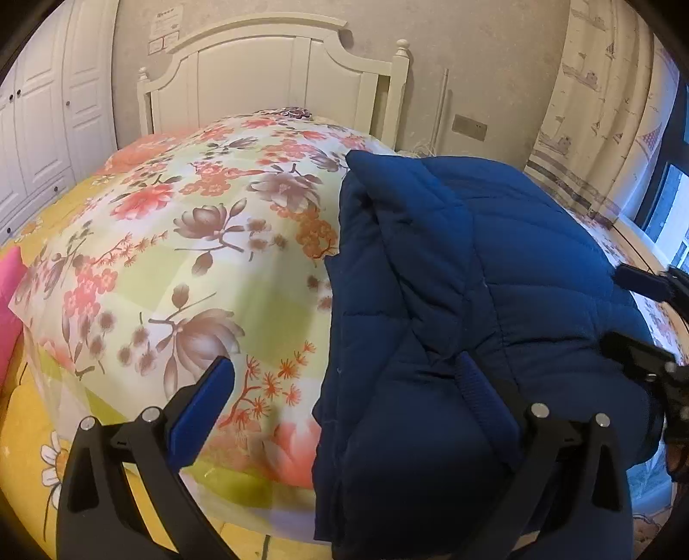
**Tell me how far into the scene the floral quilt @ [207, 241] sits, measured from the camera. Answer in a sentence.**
The camera sees the floral quilt @ [207, 241] at a depth of 7.8 inches.

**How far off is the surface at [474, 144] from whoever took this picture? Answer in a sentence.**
The distance from the camera to the surface at [474, 144] comes out to 42.7 inches.

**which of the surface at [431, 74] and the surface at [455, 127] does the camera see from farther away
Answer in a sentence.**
Given the surface at [431, 74] and the surface at [455, 127], the farther one from the lens is the surface at [455, 127].

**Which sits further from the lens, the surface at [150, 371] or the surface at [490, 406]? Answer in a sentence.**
Of the surface at [490, 406] and the surface at [150, 371], the camera is farther from the surface at [150, 371].

